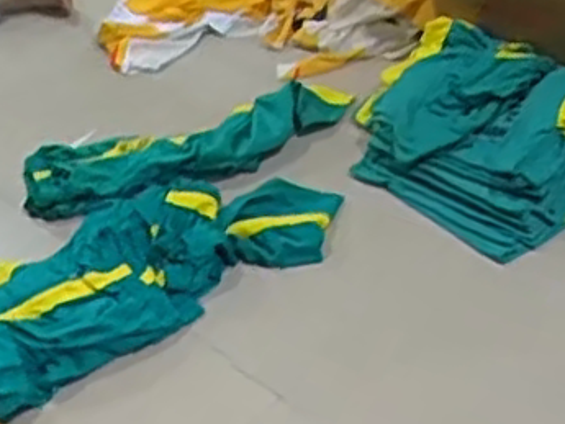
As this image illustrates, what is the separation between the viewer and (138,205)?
182.1 cm

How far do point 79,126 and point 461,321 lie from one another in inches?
40.33

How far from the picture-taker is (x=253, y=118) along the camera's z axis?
74.75 inches

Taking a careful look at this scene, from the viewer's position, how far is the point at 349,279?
168.1 cm

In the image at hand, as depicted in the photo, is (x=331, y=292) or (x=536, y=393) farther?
(x=331, y=292)

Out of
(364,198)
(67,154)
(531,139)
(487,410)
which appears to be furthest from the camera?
(67,154)

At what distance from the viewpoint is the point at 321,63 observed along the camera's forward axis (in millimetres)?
2109

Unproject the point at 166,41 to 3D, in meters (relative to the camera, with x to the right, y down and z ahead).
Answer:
(-0.247, -0.370, 2.221)

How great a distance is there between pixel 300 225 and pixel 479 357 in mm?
420

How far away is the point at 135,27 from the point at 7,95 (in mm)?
320

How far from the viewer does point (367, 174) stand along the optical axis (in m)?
1.84

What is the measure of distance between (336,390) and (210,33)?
0.95 m

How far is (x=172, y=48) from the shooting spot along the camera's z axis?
86.73 inches

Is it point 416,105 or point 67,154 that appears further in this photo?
point 67,154

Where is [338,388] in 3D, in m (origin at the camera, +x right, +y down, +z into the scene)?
(0.086, 0.274, 1.524)

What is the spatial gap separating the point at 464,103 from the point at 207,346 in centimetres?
62.5

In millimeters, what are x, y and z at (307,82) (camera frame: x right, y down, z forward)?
(54, -272, 2099)

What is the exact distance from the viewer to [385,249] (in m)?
1.71

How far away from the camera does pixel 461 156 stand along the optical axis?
173.1cm

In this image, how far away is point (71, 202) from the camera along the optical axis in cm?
188.5

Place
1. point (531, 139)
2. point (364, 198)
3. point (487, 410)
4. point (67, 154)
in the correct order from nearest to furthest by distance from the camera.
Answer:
point (487, 410)
point (531, 139)
point (364, 198)
point (67, 154)

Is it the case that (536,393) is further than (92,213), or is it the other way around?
(92,213)

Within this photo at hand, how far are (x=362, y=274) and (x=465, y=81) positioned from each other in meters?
0.40
